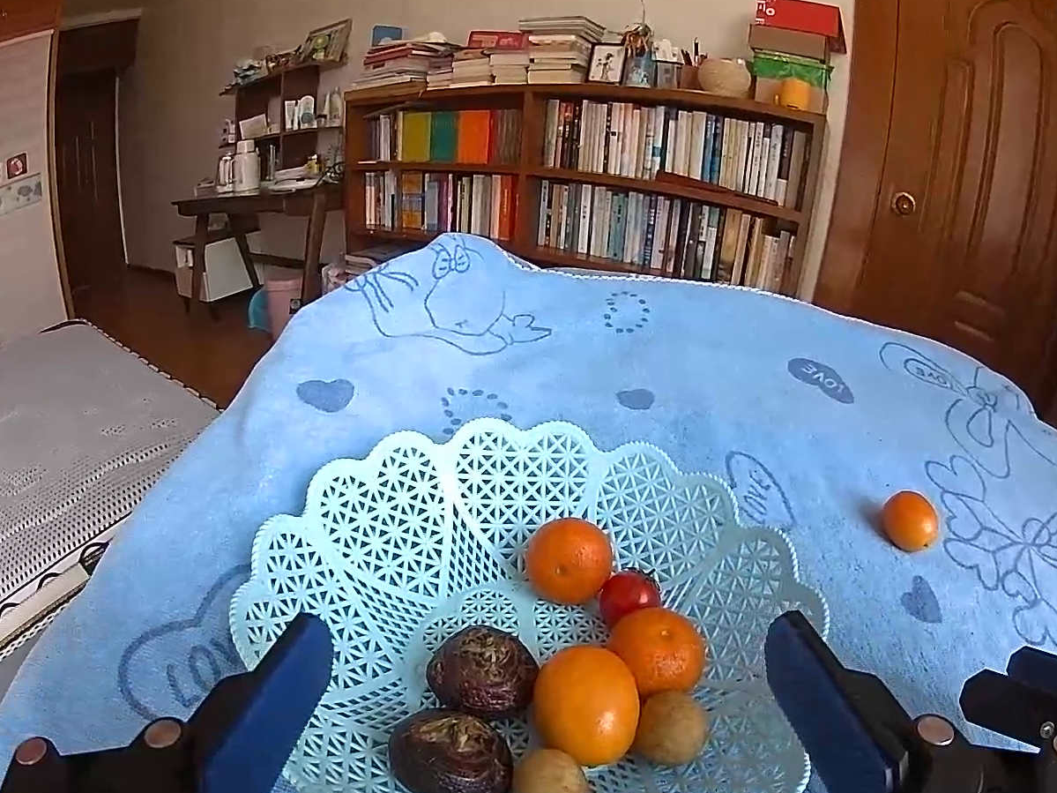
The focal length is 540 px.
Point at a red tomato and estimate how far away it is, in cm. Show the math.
Position in the image: (628, 595)
Edges: (599, 606), (656, 582)
Apparent span = √((656 - 599)² + (606 - 582)²) = 62 px
Physical span ≈ 2.7 cm
Distance from the camera = focal length · physical span / apparent span = 540 · 2.7 / 62 = 23.5 cm
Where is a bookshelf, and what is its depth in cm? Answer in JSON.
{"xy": [584, 180], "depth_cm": 140.0}
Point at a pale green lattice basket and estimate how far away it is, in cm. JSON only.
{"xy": [390, 524], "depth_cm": 24.0}
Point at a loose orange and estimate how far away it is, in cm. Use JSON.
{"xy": [909, 520], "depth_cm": 28.1}
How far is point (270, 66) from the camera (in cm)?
180.1
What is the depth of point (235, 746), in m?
0.067
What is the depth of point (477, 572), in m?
0.254
